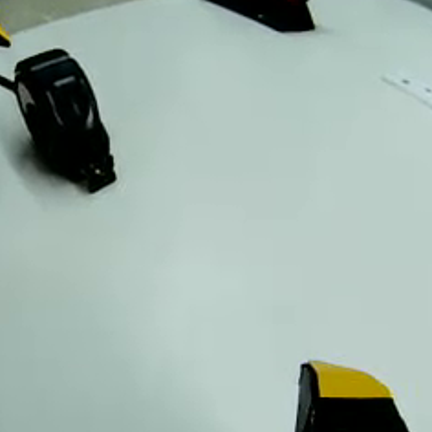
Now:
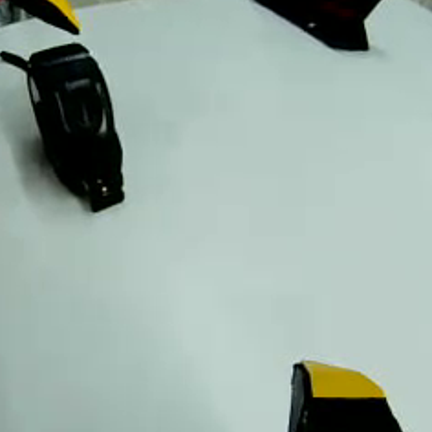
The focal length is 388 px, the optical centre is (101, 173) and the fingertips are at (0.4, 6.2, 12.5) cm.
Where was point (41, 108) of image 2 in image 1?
[31, 109]
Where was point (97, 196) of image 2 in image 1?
[93, 178]
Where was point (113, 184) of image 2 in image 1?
[105, 167]
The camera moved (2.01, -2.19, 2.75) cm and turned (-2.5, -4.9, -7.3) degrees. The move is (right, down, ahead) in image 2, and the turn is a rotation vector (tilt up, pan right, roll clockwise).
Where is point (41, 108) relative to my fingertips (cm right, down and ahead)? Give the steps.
Match in image 1: (31, 109)
Lens distortion: small
Corrected for the turn = (31, 109) rotated by (2.5, 4.9, 7.3) degrees = (74, 86)
Parallax in x = 74 - 41 = 33 px
Pixels from centre = 74 - 101 = -27 px
Depth = (focal length · move right - pixels from centre · move ahead) / parallax = (388 · 2.01 - (-27) · 2.75) / 33 = (779.88 - (-74.25)) / 33 = 854.13 / 33 = 25.9 cm
Right of the camera = (x - centre x) · depth / focal length = (41 - 101) · 25.9 / 388 = -4.0 cm
Down from the camera = (y - centre y) · depth / focal length = (108 - 173) · 25.9 / 388 = -4.3 cm
Offset = (right, down, depth) - fingertips = (-4.0, -4.3, 25.9) - (0.4, 6.2, 12.5) = (-4.4, -10.5, 13.4) cm
Is that point where the fingertips would close? no
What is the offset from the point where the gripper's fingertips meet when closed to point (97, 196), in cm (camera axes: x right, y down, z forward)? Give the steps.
Match in image 1: (93, 178)
Lens distortion: small
Corrected for the turn = (93, 178) rotated by (2.5, 4.9, 7.3) degrees = (127, 162)
Parallax in y = 162 - 196 = -34 px
Pixels from centre = 162 - 173 = -11 px
Depth = (focal length · move down - pixels from centre · move ahead) / parallax = (388 · (-2.19) - (-11) · 2.75) / (-34) = (-849.72 - (-30.25)) / (-34) = -819.47 / (-34) = 24.1 cm
Right of the camera = (x - centre x) · depth / focal length = (97 - 101) · 24.1 / 388 = -0.2 cm
Down from the camera = (y - centre y) · depth / focal length = (196 - 173) · 24.1 / 388 = 1.4 cm
Offset = (right, down, depth) - fingertips = (-0.2, 1.4, 24.1) - (0.4, 6.2, 12.5) = (-0.6, -4.8, 11.6) cm
Is that point where the fingertips would close? no
